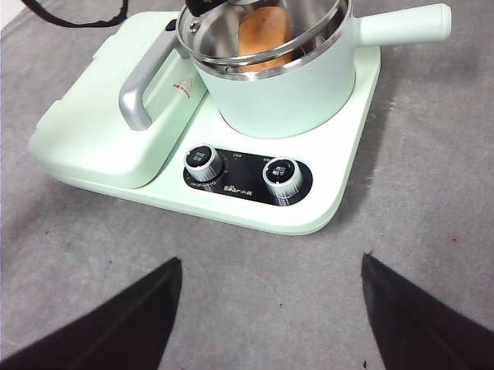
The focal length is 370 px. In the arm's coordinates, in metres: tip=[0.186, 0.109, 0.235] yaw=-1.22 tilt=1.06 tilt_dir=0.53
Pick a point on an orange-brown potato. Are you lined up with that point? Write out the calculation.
Orange-brown potato: at (265, 34)
Going straight down, the gripper lands: below the picture
Offset right in the picture: about -0.028 m
Offset up in the picture: about 0.268 m
Picture right, in the arm's axes = (cos(yaw), sin(yaw)) = (cos(-1.22), sin(-1.22)) = (0.344, -0.939)
Picture up, in the arm's axes = (-sin(yaw), cos(yaw)) = (0.939, 0.344)
Move = offset right * picture right + offset up * picture up = -0.028 * (0.344, -0.939) + 0.268 * (0.939, 0.344) = (0.242, 0.118) m
Goal = tip + move = (0.186, 0.109) + (0.242, 0.118) = (0.428, 0.227) m
Distance to move = sqrt(0.242^2 + 0.118^2) = 0.269 m
Lined up (within 0.02 m)? 0.269 >= 0.02, so no
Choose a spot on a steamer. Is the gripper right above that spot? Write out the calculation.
Steamer: at (283, 86)
Going straight down, the gripper lands: below the picture
Offset right in the picture: about -0.017 m
Offset up in the picture: about 0.205 m
Picture right, in the arm's axes = (cos(yaw), sin(yaw)) = (cos(-1.22), sin(-1.22)) = (0.344, -0.939)
Picture up, in the arm's axes = (-sin(yaw), cos(yaw)) = (0.939, 0.344)
Move = offset right * picture right + offset up * picture up = -0.017 * (0.344, -0.939) + 0.205 * (0.939, 0.344) = (0.187, 0.086) m
Goal = tip + move = (0.186, 0.109) + (0.187, 0.086) = (0.373, 0.195) m
Distance to move = sqrt(0.187^2 + 0.086^2) = 0.206 m
Lined up (within 0.02 m)? 0.206 >= 0.02, so no
